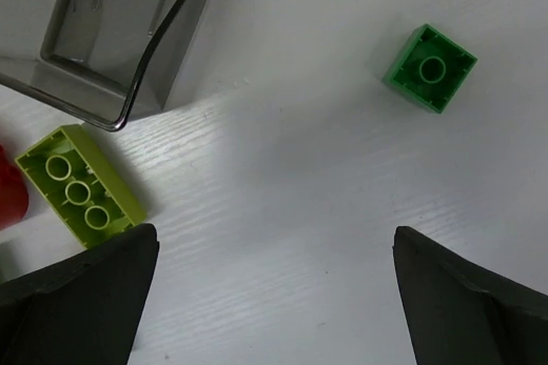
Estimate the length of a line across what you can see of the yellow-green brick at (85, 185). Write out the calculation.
Real size: about 3.6 cm
Edge pixels: (53, 209), (111, 166)
Apparent size = sqrt((111 - 53)^2 + (209 - 166)^2) = 72 px
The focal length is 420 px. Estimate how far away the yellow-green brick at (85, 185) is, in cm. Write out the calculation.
Depth = focal length * real size / apparent size = 420 * 3.6 / 72 = 21.0 cm
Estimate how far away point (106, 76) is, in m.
0.221
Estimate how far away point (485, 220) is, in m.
0.240
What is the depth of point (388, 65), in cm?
22.2
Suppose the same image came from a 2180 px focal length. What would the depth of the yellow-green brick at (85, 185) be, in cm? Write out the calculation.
Depth = focal length * real size / apparent size = 2180 * 3.6 / 72 = 109.0 cm
